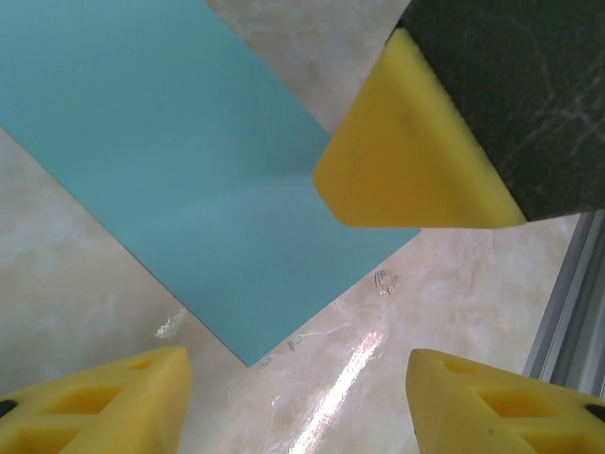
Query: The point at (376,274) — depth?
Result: 8.0 inches
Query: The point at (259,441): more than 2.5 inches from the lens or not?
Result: yes
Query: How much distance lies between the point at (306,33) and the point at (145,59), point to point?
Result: 4.2 inches
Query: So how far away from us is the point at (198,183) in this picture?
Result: 7.0 inches
